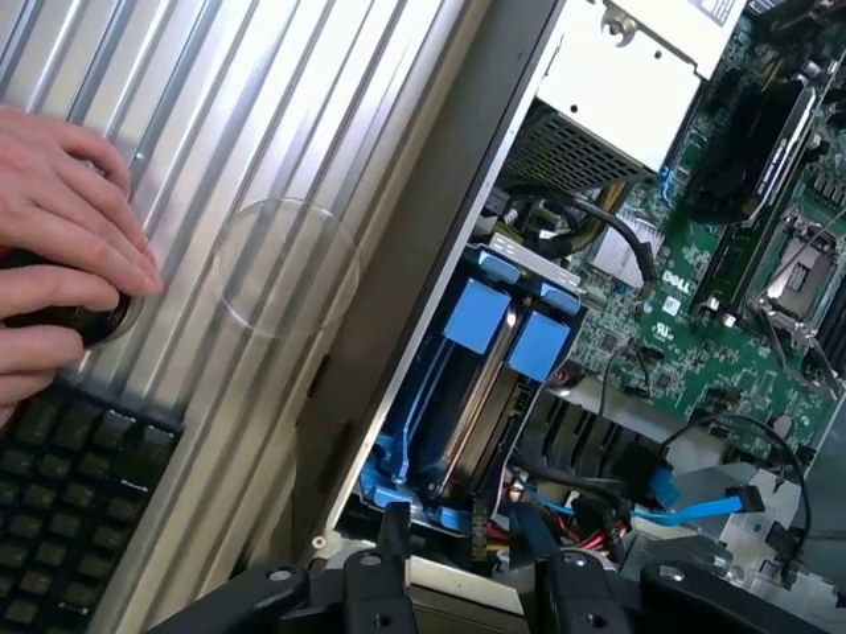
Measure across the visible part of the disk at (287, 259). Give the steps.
True size ≈ 9.4 cm
Edges: (280, 338), (293, 198)
Size in the image = √((293 - 280)² + (338 - 198)²) = 141 px
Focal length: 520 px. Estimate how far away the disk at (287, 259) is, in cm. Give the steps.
Distance from the camera = focal length · true size / size in the image = 520 · 9.4 / 141 = 34.7 cm
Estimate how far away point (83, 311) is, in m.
0.292
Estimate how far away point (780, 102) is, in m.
0.327
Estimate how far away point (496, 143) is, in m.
0.193
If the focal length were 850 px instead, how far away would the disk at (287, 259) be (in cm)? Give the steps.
Distance from the camera = focal length · true size / size in the image = 850 · 9.4 / 141 = 56.7 cm
